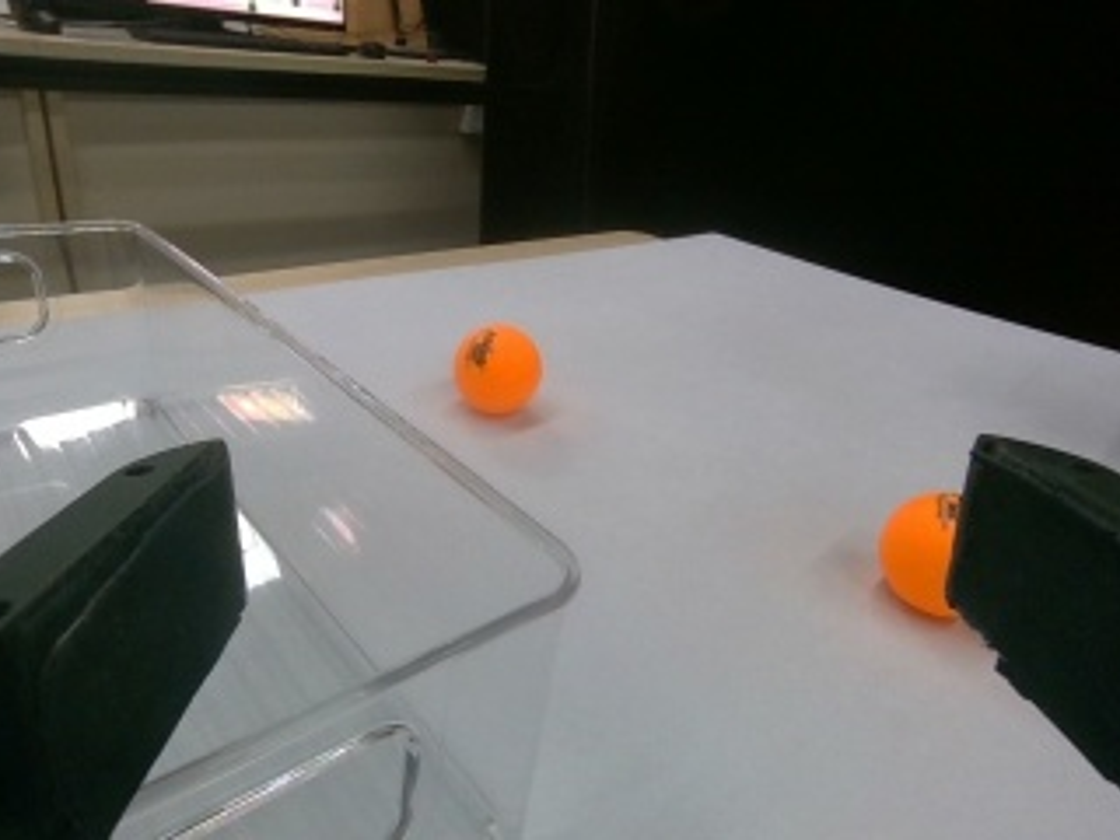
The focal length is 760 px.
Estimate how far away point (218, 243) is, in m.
1.57
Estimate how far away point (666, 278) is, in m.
0.59
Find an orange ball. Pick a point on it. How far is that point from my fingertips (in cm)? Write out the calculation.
Where the fingertips would meet: pixel (583, 470), depth ≈ 11.4 cm
Orange ball: pixel (918, 537), depth ≈ 23.8 cm
Ahead = object depth − fingertip depth = 23.8 − 11.4 = 12.4 cm
Right of the fingertips ≈ 11.6 cm
Down from the fingertips ≈ 2.9 cm
Distance = √(ahead² + right² + down²) = √(12.4² + 11.6² + 2.9²) = 17.2 cm
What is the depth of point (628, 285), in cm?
55.7
